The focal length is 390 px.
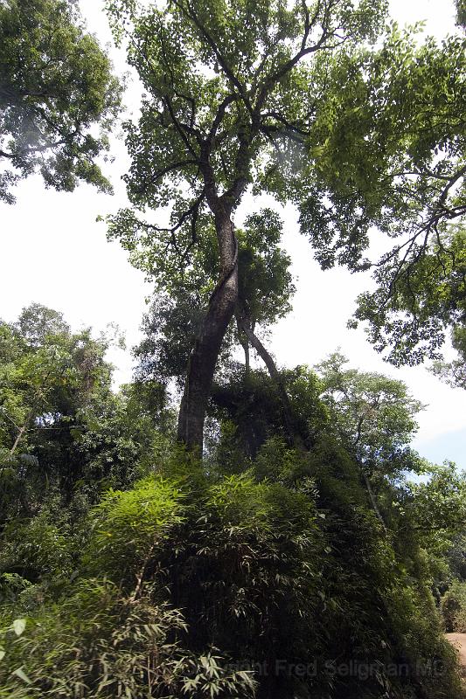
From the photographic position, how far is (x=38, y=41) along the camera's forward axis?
823 centimetres

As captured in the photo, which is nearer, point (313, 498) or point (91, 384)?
point (313, 498)

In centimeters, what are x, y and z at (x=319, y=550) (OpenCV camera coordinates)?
(78, 180, 347)

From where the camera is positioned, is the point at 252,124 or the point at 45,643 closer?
the point at 45,643

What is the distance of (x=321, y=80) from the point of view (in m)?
8.22

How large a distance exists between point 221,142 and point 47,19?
4.46 meters

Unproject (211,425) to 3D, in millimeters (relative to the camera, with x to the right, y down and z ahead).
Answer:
(-630, 2179, 11125)

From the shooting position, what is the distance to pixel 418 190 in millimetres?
7172

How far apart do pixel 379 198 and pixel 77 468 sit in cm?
1019

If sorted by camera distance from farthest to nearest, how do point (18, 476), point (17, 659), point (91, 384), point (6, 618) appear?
point (91, 384)
point (18, 476)
point (6, 618)
point (17, 659)

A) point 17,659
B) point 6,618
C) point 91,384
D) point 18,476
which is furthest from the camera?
point 91,384

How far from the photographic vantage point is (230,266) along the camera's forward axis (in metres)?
6.04

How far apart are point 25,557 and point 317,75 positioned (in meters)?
10.2

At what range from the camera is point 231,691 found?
2328 millimetres

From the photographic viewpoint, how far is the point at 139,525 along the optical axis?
2697 millimetres

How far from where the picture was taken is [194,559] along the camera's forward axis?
9.57 feet

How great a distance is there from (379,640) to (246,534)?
6.76 feet

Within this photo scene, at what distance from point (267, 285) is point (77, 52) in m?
7.53

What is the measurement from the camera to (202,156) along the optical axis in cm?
725

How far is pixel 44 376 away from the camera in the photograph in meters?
6.59

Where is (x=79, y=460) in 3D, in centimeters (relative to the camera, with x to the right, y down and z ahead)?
(-440, 319, 1104)

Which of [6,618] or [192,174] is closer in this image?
[6,618]

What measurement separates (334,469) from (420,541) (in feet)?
12.0
